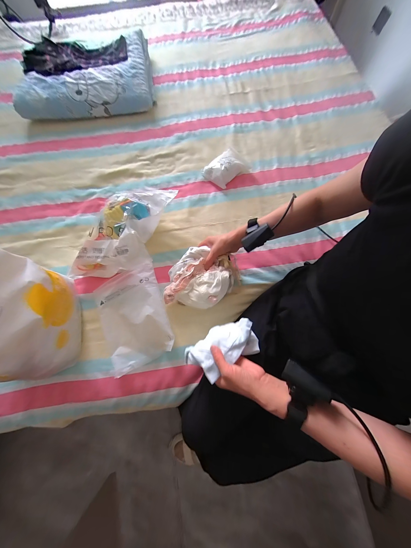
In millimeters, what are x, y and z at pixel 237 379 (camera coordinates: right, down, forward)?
(55, 183, 319)

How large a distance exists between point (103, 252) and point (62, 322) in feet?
0.637

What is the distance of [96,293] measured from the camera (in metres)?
0.535

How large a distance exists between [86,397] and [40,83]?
1098 millimetres

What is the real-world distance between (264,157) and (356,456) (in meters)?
0.810

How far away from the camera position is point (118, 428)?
83.8cm

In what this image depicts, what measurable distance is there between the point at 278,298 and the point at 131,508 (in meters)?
1.060

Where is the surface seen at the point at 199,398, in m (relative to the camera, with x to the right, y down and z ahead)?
(-0.015, 0.309, 0.461)

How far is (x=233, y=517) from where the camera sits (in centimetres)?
74.8

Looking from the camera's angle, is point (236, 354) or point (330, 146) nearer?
point (236, 354)

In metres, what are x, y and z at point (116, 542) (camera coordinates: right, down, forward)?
(-0.331, 0.996, 0.683)

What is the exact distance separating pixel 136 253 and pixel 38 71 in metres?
0.839

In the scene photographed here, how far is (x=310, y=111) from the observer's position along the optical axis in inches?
28.44

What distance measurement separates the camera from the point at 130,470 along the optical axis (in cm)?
77.4

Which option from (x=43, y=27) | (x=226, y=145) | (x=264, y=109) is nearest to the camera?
(x=226, y=145)

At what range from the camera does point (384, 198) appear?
210mm

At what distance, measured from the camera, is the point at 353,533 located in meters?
0.696

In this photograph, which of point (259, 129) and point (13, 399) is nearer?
point (13, 399)

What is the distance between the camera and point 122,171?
2.200 feet

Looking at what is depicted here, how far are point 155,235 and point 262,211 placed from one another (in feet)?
1.160

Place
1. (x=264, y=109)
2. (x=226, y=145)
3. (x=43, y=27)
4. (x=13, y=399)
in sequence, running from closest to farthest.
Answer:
(x=13, y=399) < (x=226, y=145) < (x=264, y=109) < (x=43, y=27)

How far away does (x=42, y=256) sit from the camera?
0.590 metres

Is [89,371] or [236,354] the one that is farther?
[89,371]
